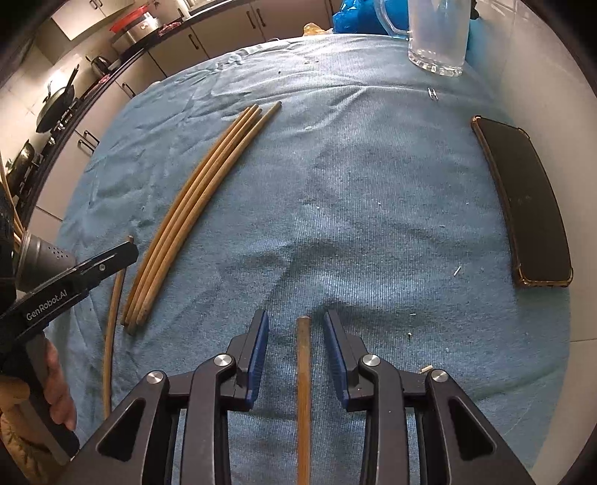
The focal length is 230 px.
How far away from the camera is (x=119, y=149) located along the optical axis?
0.262 metres

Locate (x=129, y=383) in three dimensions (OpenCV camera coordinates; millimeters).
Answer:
(-145, 111, 140)

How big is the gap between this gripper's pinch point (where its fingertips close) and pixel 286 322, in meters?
0.006

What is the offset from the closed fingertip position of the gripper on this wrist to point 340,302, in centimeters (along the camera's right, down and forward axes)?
(2.5, -1.1, -0.2)

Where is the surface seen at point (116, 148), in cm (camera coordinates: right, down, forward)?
(-30.4, -18.6, 26.8)

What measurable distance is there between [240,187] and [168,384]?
14.6 cm

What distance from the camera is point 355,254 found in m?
0.135

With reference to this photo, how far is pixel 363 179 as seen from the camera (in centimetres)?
14.8

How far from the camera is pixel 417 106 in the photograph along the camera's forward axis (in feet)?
0.521

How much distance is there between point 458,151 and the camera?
0.453 ft

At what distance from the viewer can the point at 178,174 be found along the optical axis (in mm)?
194

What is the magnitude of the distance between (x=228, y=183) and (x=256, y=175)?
0.025 m

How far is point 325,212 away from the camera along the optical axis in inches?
5.80

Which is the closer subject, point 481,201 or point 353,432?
point 353,432

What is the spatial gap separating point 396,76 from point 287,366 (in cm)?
29.8

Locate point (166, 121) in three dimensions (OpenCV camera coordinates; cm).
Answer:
(-18.0, -19.0, 24.2)

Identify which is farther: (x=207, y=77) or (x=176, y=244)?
(x=207, y=77)

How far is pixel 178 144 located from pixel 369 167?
0.204 meters

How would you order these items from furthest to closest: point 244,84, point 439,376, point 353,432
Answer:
point 244,84 → point 353,432 → point 439,376

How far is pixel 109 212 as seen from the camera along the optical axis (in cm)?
21.3

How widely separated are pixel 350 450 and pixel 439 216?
6.22 inches

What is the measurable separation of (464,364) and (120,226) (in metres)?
0.325

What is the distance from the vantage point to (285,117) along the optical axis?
0.603 ft

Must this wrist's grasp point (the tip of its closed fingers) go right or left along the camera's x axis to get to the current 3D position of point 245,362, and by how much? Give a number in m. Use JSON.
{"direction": "left", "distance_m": 0.019}

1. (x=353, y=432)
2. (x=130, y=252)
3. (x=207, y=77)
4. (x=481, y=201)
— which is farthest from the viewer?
(x=207, y=77)

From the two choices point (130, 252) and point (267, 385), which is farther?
point (130, 252)

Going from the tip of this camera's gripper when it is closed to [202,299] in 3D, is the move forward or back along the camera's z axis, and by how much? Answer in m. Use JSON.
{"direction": "forward", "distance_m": 0.019}
